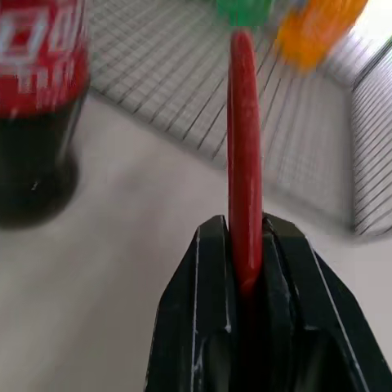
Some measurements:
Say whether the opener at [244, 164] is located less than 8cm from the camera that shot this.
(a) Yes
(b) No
a
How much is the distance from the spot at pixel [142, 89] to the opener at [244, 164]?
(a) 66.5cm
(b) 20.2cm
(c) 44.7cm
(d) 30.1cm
b
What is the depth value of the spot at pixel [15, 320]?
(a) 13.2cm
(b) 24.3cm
a
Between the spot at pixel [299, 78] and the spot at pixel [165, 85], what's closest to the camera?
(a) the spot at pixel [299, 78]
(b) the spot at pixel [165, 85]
b
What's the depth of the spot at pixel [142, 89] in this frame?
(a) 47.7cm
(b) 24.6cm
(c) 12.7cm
b
